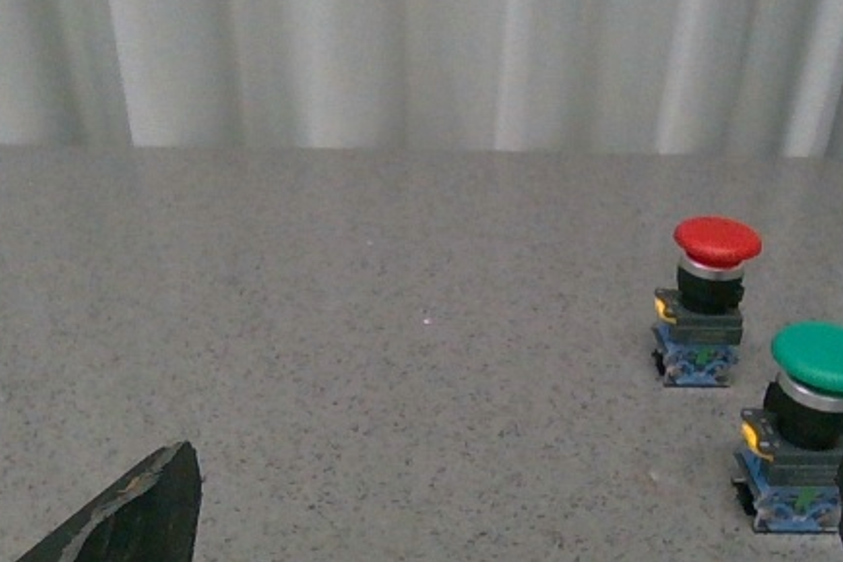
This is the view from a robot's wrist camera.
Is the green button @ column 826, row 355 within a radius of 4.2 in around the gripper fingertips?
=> No
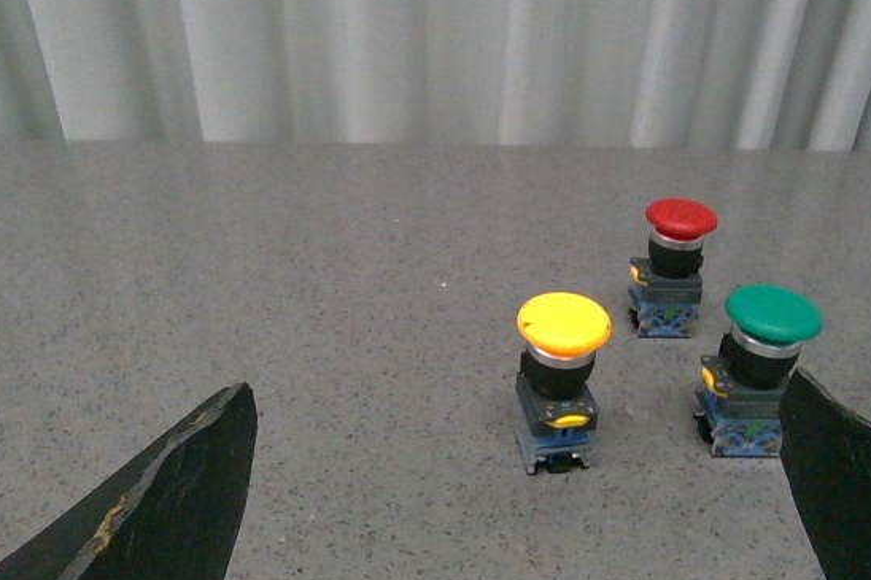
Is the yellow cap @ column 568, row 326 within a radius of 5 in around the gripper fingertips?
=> No
